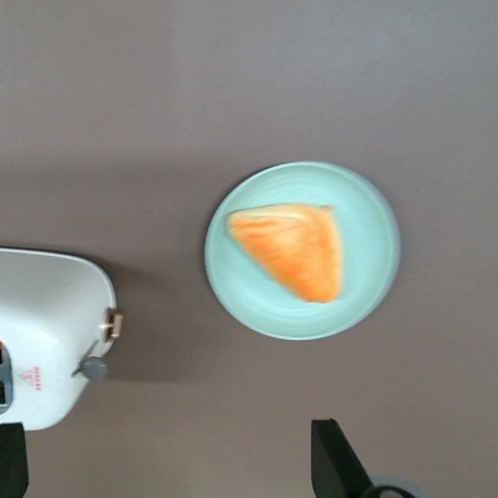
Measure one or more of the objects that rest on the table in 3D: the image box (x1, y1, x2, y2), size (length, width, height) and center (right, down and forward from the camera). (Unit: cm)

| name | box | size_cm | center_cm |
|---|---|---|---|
| light blue plate | [204, 162, 400, 340] | [20.4, 19.6, 1.7] | [5.7, 0.6, 53.7] |

